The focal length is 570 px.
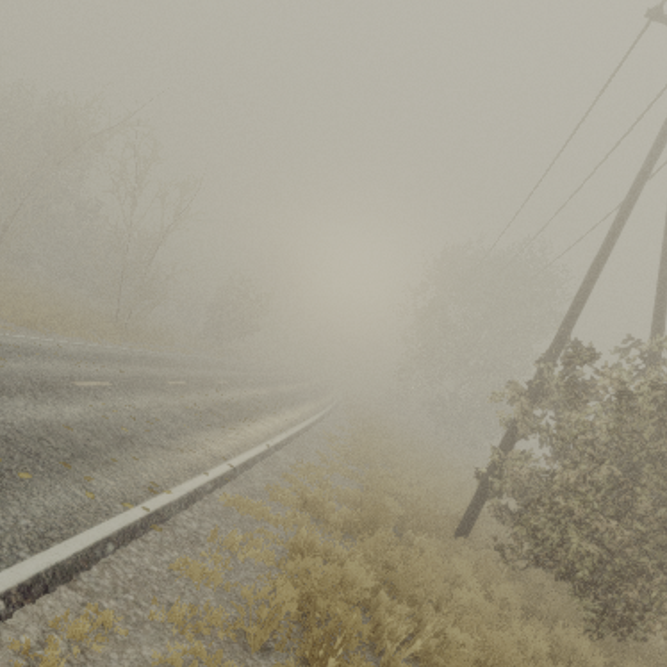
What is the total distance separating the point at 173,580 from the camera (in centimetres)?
560

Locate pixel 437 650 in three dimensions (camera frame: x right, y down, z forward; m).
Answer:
(1.13, 3.58, 6.45)

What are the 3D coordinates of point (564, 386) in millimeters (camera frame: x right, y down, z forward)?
(4002, 981, 10661)

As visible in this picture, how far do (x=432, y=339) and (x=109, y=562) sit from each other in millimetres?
33069

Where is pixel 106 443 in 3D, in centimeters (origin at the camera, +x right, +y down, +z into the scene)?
(-349, 169, 827)

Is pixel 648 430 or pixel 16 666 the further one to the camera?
pixel 648 430

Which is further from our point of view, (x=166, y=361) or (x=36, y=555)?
(x=166, y=361)

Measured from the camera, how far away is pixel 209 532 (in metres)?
7.24

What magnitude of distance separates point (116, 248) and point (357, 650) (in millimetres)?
23099

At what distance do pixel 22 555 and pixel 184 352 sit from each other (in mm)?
25689

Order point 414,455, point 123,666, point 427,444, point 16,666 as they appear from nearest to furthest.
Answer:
1. point 16,666
2. point 123,666
3. point 414,455
4. point 427,444

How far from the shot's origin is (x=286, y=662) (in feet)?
15.9

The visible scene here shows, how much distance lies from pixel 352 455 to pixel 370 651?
1181cm

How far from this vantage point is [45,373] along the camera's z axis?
10841 mm

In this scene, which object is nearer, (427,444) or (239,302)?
(427,444)

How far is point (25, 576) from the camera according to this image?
427 centimetres

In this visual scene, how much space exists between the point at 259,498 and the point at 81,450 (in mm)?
3361

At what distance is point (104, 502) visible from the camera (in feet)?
20.6

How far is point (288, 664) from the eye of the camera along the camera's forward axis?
15.9ft

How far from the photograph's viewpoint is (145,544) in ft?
19.7

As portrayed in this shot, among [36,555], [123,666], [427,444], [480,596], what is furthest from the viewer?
[427,444]
